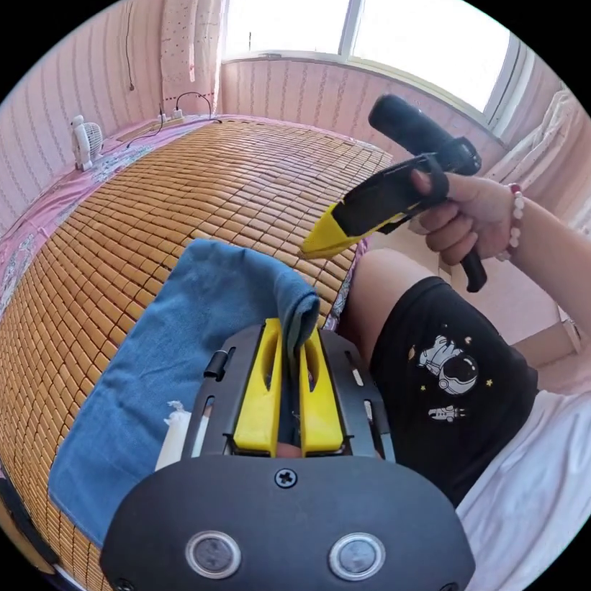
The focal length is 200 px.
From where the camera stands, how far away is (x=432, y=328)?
221 millimetres

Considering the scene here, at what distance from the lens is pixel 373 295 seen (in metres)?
0.32

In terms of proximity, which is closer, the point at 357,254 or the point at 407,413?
the point at 407,413

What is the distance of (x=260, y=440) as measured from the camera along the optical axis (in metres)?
0.06

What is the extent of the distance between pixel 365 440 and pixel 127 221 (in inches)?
23.54

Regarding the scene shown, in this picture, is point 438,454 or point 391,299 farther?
point 391,299

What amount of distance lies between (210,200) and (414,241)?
56.60 inches

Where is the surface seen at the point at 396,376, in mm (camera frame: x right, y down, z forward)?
(133, 103, 232)

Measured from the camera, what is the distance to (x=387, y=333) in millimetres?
268

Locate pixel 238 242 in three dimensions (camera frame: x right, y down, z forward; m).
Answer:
(-0.105, -0.100, 0.364)

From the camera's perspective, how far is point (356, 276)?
0.36m

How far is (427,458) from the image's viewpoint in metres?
0.15

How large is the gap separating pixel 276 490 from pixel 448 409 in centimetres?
22.5

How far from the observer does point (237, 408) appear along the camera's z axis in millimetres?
65

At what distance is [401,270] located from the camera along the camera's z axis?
0.31 metres

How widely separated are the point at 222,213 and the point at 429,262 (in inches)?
55.01

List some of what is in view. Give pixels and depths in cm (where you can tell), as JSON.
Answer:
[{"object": "blue jeans", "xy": [161, 370]}, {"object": "bamboo mat", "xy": [184, 182], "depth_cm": 47.1}]

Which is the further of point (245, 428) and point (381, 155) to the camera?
point (381, 155)
